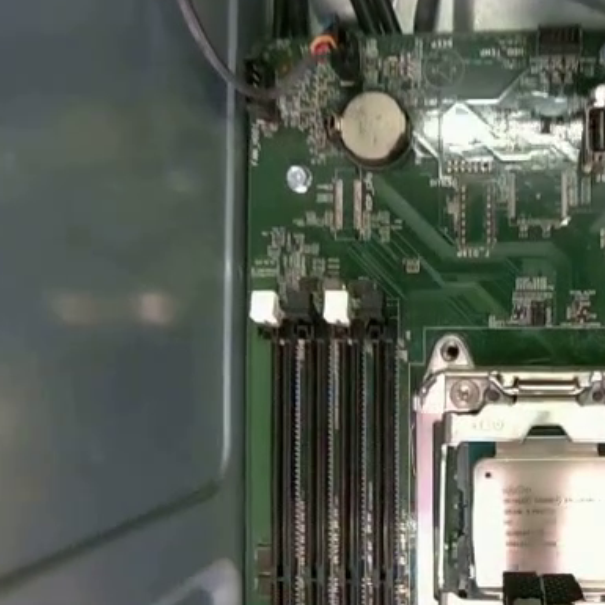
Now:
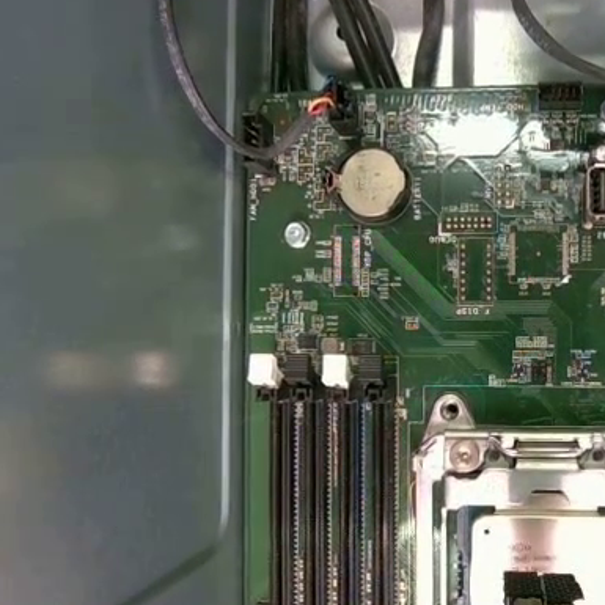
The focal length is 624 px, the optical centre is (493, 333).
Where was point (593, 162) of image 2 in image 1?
[592, 103]
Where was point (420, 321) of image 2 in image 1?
[421, 263]
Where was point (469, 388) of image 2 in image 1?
[469, 330]
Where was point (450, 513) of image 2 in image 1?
[450, 450]
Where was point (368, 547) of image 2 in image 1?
[369, 488]
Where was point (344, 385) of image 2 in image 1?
[346, 322]
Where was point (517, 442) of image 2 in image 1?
[517, 381]
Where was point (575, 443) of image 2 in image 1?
[575, 382]
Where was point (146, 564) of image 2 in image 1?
[149, 490]
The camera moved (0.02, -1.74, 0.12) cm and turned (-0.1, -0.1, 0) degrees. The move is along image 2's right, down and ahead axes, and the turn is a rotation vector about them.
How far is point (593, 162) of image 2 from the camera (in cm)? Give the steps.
Match in image 1: (592, 103)
Lens distortion: small
Without the rotation = (592, 103) rotated by (0.1, 0.1, 0) degrees = (593, 102)
Parallax in y = 102 - 162 = -60 px
Pixels from centre = 102 - 333 = -231 px
Depth = (focal length * move down - pixels from centre * move ahead) / parallax = (624 * (-1.74) - (-231) * 0.12) / (-60) = (-1085.76 - (-27.72)) / (-60) = -1058.04 / (-60) = 17.6 cm
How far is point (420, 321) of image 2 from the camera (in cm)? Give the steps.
Match in image 1: (421, 263)
Lens distortion: small
Without the rotation = (421, 263) rotated by (0.1, 0.1, 0) degrees = (422, 262)
Parallax in y = 262 - 321 = -59 px
Pixels from centre = 262 - 333 = -71 px
Depth = (focal length * move down - pixels from centre * move ahead) / parallax = (624 * (-1.74) - (-71) * 0.12) / (-59) = (-1085.76 - (-8.52)) / (-59) = -1077.24 / (-59) = 18.3 cm
